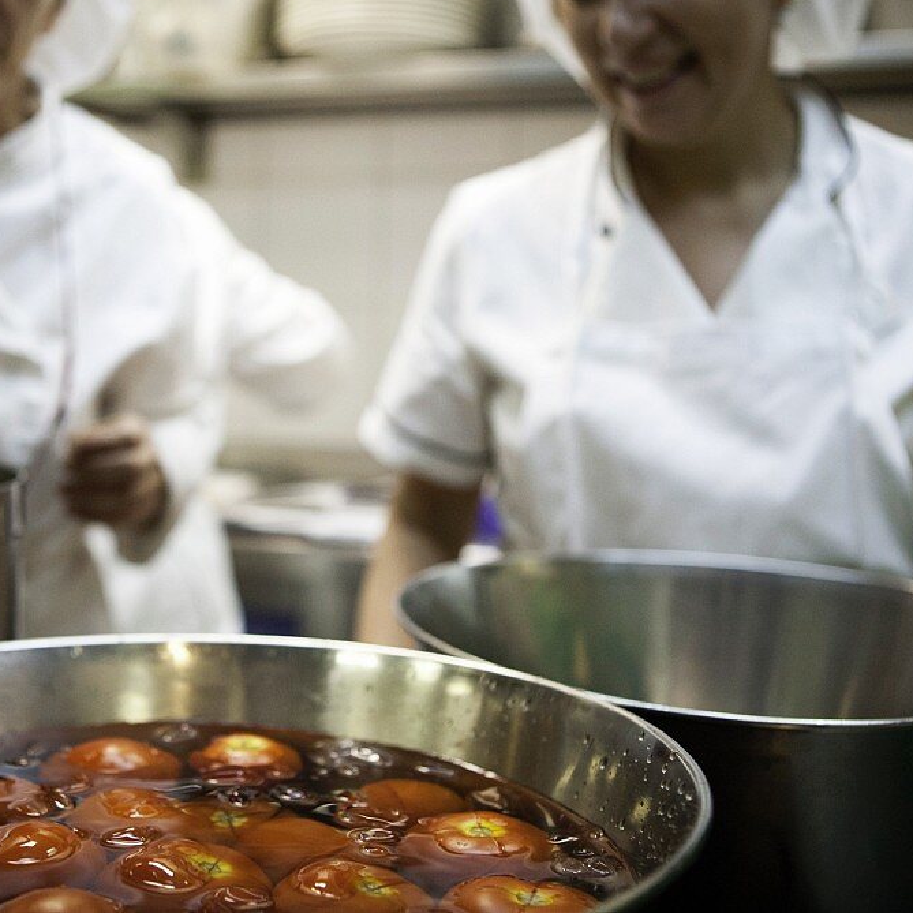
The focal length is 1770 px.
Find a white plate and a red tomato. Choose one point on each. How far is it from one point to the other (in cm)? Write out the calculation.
White plate: pixel (365, 47), depth ≈ 246.4 cm
Red tomato: pixel (182, 876), depth ≈ 66.9 cm
Gap across the image ≈ 70.1 cm
Depth gap = 246.4 - 66.9 = 179.5 cm
Distance = sqrt(gap across the image^2 + depth gap^2) = sqrt(70.1^2 + 179.5^2) = 192.7 cm
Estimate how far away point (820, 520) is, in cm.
123.8
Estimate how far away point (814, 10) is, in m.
1.335
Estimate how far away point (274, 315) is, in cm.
176.2
